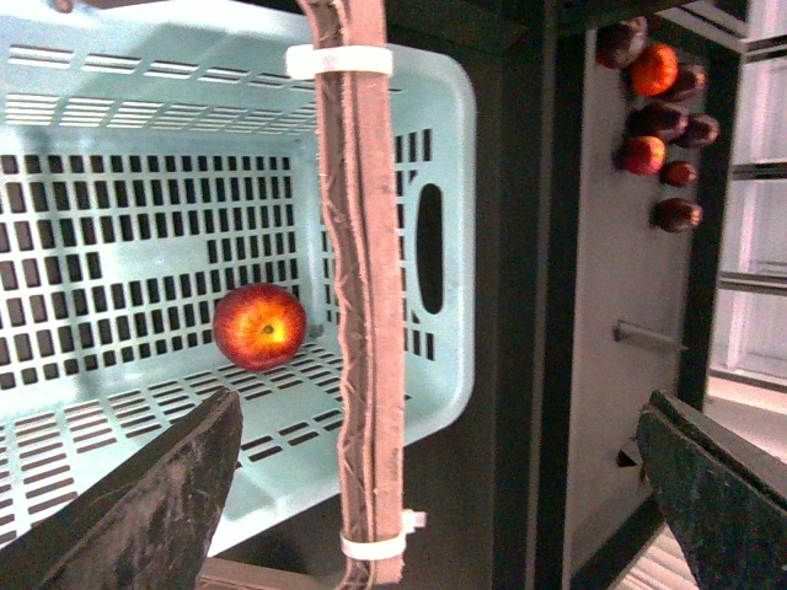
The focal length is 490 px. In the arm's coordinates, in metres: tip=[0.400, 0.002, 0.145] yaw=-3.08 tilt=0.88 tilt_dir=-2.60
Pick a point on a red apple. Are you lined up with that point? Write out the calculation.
Red apple: at (261, 328)
Where the gripper would land if lowered vertically: (20, 266)
Gap right in the picture ≈ 0.152 m
Gap up in the picture ≈ -0.056 m
Picture right, in the arm's axes = (cos(yaw), sin(yaw)) = (cos(-3.08), sin(-3.08)) = (-0.998, -0.062)
Picture up, in the arm's axes = (-sin(yaw), cos(yaw)) = (0.062, -0.998)
Move = gap right · picture right + gap up · picture up = 0.152 · (-0.998, -0.062) + (-0.056) · (0.062, -0.998) = (-0.155, 0.046) m
New position = tip + move = (0.400, 0.002) + (-0.155, 0.046) = (0.245, 0.048) m
Length of the move = √((-0.155)² + 0.046²) = 0.162 m
Lined up (within 0.02 m)? 0.162 ≥ 0.02, so no
